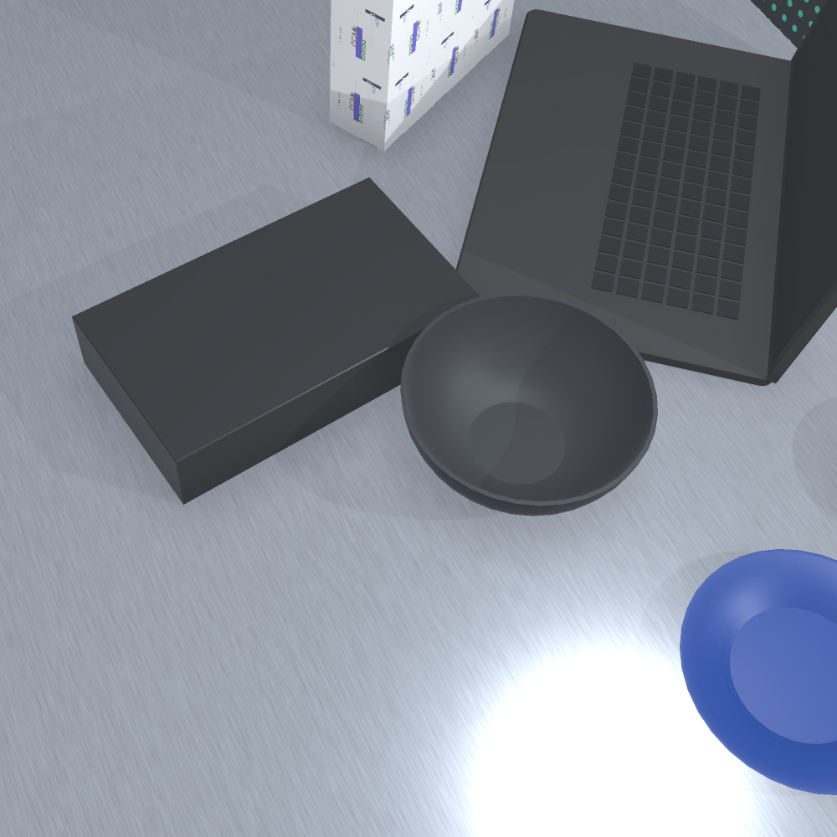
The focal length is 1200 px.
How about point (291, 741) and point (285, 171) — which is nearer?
point (291, 741)

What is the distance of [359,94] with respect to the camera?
95.2 cm

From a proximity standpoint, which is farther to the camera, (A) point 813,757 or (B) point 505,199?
(B) point 505,199

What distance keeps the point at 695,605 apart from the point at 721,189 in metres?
0.376

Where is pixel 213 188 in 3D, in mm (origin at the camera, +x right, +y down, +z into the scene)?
(-162, -181, 947)

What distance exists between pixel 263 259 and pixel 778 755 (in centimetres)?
46.4

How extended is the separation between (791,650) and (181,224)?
0.537 m

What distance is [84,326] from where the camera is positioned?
2.616 ft

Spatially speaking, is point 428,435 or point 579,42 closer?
point 428,435

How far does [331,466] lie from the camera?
814 mm

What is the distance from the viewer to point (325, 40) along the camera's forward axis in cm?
105.4

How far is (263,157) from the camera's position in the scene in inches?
38.18

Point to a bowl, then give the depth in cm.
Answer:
[527, 403], 84.9 cm

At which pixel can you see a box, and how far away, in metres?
(268, 335), 0.804 metres

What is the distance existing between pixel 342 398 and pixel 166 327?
0.126 meters

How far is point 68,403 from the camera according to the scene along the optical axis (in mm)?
827

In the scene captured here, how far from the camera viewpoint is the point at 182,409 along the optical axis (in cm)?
76.6

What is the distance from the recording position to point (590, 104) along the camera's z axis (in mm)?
1014

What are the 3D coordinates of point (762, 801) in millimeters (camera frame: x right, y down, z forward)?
(202, 225, 707)
